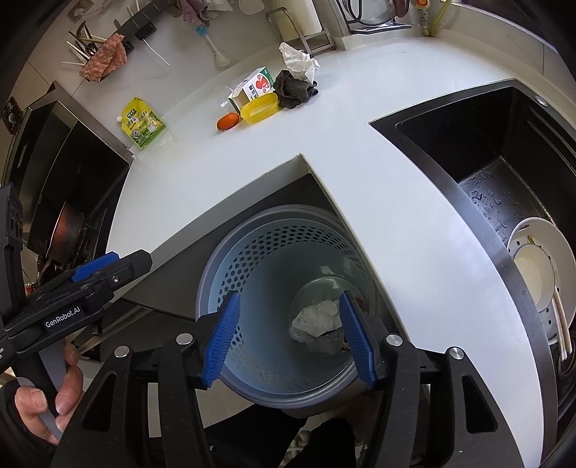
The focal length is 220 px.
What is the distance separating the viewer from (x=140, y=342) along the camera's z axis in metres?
0.67

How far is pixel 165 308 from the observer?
0.49 meters

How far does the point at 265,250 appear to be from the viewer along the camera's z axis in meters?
0.38

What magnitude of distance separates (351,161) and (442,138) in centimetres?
18.3

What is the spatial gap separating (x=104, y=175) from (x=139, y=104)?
0.964ft

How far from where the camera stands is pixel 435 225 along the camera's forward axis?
0.15 metres

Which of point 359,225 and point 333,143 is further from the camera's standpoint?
point 333,143

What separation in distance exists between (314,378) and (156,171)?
53.5cm

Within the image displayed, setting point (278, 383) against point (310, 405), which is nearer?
point (310, 405)

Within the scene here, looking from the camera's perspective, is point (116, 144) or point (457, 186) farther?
point (116, 144)

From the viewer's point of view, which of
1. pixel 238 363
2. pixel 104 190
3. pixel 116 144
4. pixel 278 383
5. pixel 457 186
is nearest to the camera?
pixel 457 186

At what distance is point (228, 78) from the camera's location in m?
0.56

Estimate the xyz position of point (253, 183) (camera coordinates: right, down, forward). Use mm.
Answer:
(-45, -78, 269)

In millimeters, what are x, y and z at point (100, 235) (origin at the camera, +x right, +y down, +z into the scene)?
(-562, -31, 480)

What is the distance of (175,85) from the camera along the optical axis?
1.713 feet

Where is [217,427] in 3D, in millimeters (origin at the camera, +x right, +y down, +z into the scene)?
(-152, 383, 331)

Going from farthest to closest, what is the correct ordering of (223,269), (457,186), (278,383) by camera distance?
(223,269), (278,383), (457,186)

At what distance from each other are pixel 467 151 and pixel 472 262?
0.30m

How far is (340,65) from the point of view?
0.34 metres

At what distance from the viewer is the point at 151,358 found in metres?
0.07

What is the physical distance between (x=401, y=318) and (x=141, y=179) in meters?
0.62

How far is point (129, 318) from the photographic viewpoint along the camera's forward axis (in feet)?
1.64

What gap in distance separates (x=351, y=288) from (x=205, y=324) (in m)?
0.43
